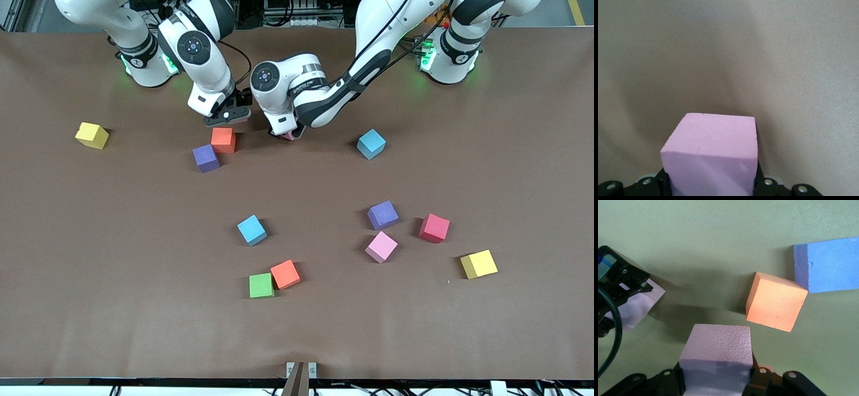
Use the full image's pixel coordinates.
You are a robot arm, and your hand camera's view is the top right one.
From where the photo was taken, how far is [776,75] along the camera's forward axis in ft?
0.53

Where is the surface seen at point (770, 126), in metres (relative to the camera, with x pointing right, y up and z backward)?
(0.039, -0.027, -0.171)

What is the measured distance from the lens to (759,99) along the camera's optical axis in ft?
0.56

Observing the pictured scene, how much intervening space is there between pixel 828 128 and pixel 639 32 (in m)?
0.20

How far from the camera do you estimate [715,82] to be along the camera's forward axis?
0.18 metres

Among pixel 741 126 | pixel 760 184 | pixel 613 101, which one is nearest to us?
pixel 760 184

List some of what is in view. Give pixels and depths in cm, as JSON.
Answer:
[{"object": "pale pink matte foam cube", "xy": [711, 160], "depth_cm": 11.5}]

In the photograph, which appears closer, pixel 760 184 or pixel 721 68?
pixel 760 184

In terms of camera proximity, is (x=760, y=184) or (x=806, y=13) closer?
(x=760, y=184)

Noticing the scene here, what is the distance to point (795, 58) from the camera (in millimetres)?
157

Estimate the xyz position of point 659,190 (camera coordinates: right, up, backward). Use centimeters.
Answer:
(-4.4, -5.9, -11.4)

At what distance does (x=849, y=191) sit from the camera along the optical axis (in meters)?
0.17

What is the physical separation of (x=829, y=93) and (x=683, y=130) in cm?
12.5

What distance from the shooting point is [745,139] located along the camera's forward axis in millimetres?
130

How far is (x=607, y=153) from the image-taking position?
0.22 meters

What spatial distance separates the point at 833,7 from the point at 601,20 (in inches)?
8.88

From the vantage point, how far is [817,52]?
15.2 cm

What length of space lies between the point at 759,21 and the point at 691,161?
4.96 inches
